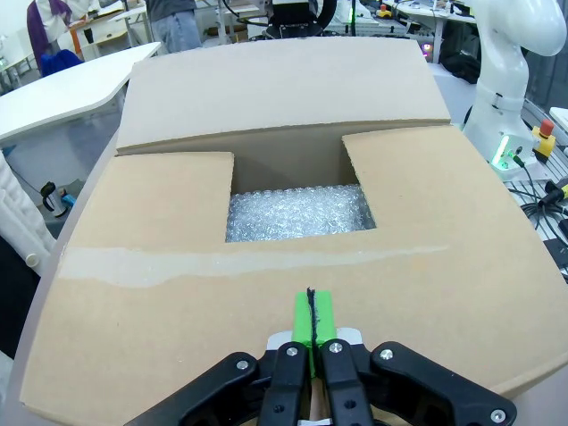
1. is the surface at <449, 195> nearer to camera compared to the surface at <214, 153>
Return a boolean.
True
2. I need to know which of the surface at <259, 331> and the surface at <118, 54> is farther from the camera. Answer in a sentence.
I'd go with the surface at <118, 54>.
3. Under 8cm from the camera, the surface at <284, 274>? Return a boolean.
False
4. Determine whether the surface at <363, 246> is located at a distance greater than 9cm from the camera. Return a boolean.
True
